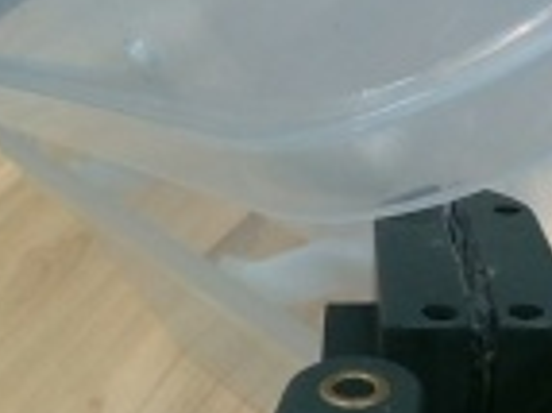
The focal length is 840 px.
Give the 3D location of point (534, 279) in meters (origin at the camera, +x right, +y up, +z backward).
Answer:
(0.030, -0.008, -0.093)

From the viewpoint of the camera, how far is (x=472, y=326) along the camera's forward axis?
3.38 inches

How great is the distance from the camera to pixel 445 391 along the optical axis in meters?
0.085

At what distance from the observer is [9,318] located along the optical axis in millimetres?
314

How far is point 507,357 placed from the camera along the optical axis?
83 mm

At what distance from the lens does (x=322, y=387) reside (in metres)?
0.078

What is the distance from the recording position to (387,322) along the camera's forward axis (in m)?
0.086

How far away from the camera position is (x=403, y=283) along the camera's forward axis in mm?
94

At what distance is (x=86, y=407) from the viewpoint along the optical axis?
27.7cm

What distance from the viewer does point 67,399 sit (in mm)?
281
